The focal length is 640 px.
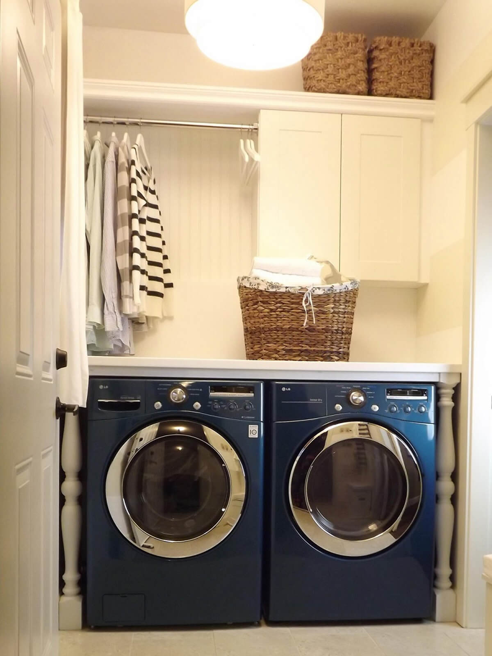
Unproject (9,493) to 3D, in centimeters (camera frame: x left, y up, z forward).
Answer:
(42, -29, 113)

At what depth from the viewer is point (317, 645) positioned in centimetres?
210

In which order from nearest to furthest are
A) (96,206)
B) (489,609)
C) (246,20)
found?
(489,609) → (246,20) → (96,206)

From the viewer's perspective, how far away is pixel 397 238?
2.80 meters

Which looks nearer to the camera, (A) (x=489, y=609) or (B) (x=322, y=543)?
(A) (x=489, y=609)

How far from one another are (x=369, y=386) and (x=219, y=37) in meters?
1.31

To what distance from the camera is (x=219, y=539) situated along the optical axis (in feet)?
7.21

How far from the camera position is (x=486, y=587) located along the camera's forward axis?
4.80ft

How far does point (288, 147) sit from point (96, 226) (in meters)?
0.88

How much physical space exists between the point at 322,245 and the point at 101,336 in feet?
3.39

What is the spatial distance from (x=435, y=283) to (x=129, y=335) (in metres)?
1.34

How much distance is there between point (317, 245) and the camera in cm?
276

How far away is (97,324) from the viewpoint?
2.66 m

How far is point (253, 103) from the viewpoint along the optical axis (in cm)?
274

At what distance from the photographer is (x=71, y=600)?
86.6 inches

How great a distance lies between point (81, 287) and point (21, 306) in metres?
0.55

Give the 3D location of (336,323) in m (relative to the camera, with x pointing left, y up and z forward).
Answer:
(-0.35, 0.02, 2.46)

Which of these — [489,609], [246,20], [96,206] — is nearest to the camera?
[489,609]

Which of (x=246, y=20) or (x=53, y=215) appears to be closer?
(x=53, y=215)

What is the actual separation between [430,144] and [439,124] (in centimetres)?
10

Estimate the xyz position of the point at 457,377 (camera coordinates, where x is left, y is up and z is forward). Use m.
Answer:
(-0.79, -0.18, 2.38)

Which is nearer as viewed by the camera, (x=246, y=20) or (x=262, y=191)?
(x=246, y=20)

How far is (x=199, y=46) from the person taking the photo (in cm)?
219
